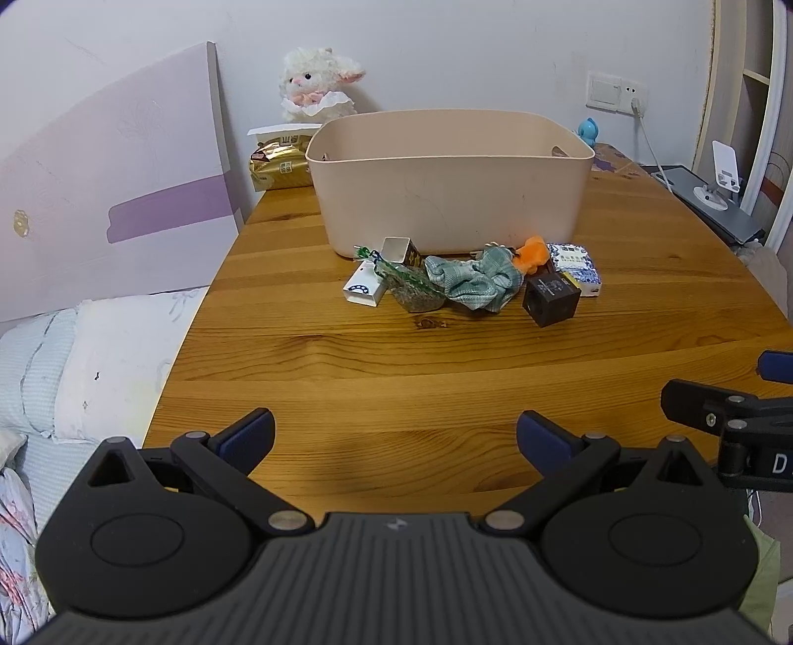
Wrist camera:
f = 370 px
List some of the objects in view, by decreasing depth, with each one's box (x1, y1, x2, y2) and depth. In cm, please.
1. blue figurine: [577, 118, 599, 147]; 61.2 cm
2. gold package: [249, 134, 312, 192]; 52.2 cm
3. white plush sheep: [280, 48, 365, 123]; 52.0 cm
4. blue and white box: [547, 244, 602, 297]; 33.2 cm
5. white small box: [343, 260, 386, 307]; 33.1 cm
6. orange toy: [512, 236, 550, 275]; 32.7 cm
7. beige plastic bin: [307, 109, 594, 257]; 30.4 cm
8. green cloth: [425, 247, 523, 313]; 28.5 cm
9. black small box: [523, 272, 581, 327]; 28.3 cm

